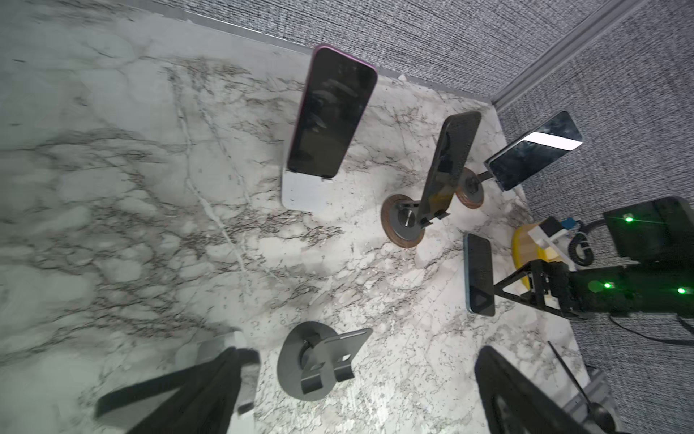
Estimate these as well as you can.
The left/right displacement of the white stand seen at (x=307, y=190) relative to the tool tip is 7 cm left.
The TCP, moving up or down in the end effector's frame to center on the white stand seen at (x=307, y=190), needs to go 4 cm down.
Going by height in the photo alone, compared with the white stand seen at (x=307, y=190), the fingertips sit lower.
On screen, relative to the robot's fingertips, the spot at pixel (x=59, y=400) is lower.
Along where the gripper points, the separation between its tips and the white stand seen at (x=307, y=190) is 28 cm.
